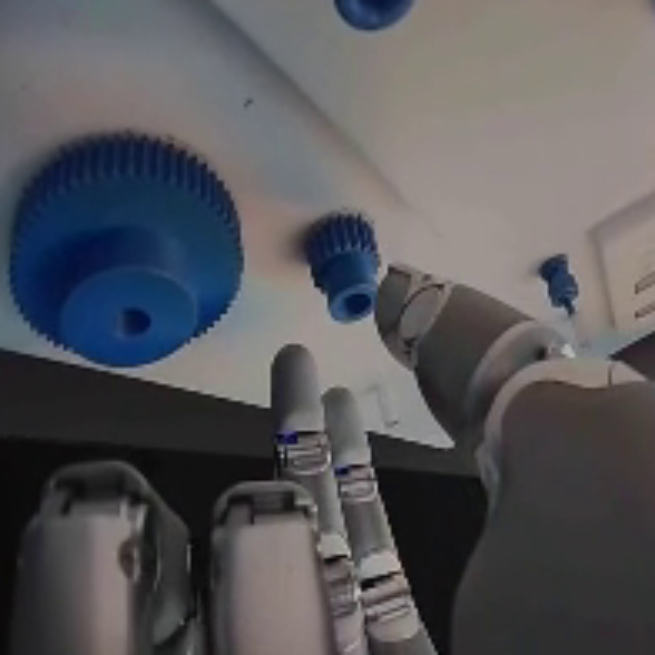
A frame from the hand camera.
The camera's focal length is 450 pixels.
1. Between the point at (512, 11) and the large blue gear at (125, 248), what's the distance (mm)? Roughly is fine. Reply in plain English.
I'd say 97 millimeters.
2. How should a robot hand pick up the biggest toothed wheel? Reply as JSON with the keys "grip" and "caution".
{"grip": "Hold it by the raised round hub in the middle", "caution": "Avoid pressing hard on the teeth around the rim"}
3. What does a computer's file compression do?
It makes files smaller
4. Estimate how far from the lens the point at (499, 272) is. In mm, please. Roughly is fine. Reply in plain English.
Close to 190 millimeters.
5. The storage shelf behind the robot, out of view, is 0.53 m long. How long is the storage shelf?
0.53 m
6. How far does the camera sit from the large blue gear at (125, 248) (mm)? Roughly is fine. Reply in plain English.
I'd say 108 millimeters.
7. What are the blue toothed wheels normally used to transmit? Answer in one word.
Motion
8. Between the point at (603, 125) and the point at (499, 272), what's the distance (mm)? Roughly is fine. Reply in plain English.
Just about 75 millimeters.
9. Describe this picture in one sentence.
A grey robotic hand reaches toward blue plastic gears of different sizes on a pale surface.
